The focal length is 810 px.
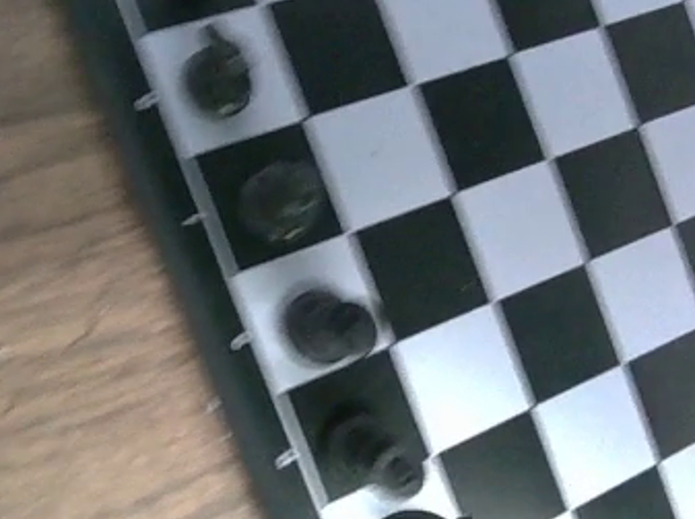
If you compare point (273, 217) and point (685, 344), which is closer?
point (273, 217)

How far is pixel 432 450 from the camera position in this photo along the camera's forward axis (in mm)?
213

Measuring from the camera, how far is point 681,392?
0.762 feet

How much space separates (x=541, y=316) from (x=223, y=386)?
0.09m

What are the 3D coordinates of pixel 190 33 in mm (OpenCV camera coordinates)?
(-39, -56, 207)

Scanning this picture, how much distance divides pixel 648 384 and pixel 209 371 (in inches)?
4.95

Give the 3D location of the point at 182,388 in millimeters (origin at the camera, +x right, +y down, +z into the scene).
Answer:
(-43, 34, 216)

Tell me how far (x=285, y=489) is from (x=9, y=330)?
7.9cm

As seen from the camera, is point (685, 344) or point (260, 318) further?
point (685, 344)

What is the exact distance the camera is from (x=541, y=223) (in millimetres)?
226

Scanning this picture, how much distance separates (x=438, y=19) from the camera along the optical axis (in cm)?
22.4

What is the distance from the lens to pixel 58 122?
0.21 metres

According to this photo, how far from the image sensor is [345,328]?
19.8cm

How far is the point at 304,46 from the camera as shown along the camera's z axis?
21.4 centimetres

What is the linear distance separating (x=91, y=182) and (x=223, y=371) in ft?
0.20

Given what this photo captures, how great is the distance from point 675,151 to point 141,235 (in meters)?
0.16

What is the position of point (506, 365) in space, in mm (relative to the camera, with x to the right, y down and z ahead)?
(44, 29, 220)

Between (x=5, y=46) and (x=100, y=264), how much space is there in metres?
0.06

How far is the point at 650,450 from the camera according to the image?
22.9 cm

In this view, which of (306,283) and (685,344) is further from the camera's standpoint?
(685,344)

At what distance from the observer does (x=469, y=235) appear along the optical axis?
220 mm
